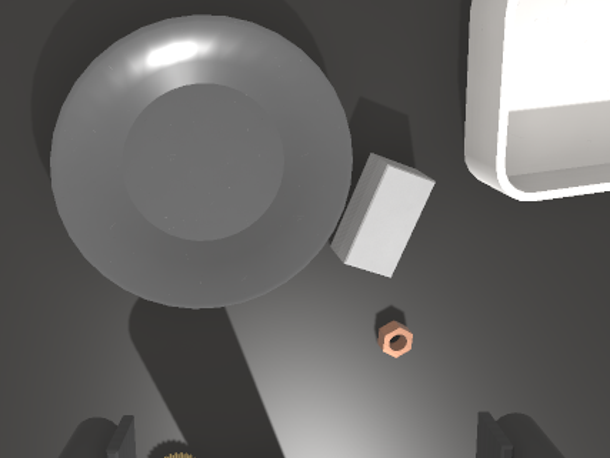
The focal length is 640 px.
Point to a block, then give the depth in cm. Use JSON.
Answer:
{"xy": [382, 216], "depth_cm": 36.0}

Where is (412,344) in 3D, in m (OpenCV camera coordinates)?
(0.071, 0.077, 0.430)

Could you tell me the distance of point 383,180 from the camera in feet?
1.156

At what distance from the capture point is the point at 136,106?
0.327m

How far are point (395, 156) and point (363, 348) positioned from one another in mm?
129

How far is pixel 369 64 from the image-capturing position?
0.357 m

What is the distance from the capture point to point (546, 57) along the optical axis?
380 mm

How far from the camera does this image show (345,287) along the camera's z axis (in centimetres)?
40.2

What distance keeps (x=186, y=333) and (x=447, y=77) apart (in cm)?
21.5

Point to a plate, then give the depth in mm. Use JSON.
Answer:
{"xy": [200, 161], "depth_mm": 348}

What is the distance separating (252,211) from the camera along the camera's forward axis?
0.365 metres

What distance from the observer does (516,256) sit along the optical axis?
1.399ft

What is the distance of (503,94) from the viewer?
0.343 meters

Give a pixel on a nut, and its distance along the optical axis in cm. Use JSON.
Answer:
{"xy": [400, 343], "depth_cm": 42.2}

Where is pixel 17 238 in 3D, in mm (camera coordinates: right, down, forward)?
(-156, 5, 340)

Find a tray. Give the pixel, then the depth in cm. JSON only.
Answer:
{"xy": [600, 73], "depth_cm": 39.2}
